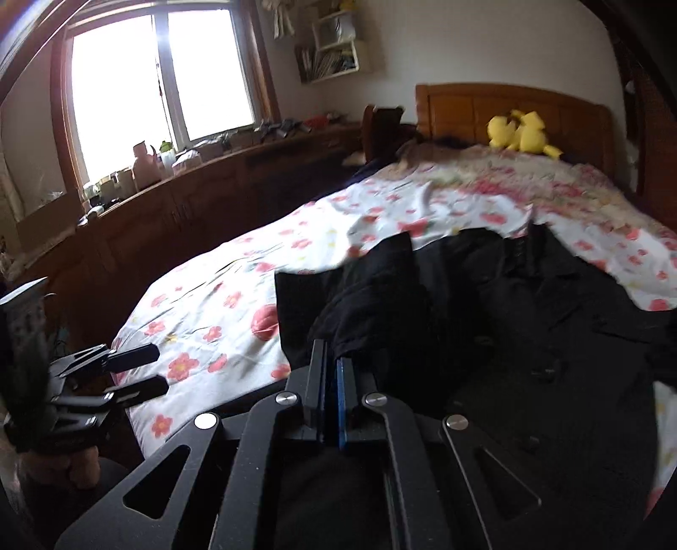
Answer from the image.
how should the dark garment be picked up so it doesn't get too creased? lift it gently by the shoulders
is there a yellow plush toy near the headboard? yes, there is
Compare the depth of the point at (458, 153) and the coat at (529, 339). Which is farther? the point at (458, 153)
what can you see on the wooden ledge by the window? a pink jug-like container, bottles and assorted clutter
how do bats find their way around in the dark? many bats make high-pitched sounds and listen for the echoes.
